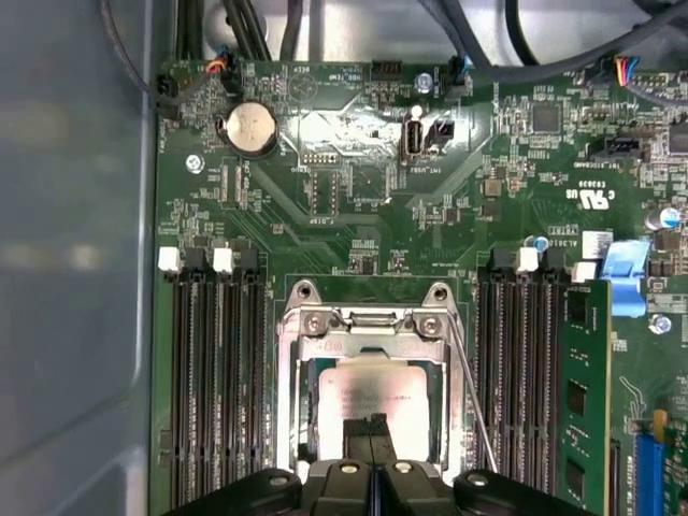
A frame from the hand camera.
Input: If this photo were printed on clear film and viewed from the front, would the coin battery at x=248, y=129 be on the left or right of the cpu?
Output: left
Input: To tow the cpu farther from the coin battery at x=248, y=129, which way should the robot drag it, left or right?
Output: right
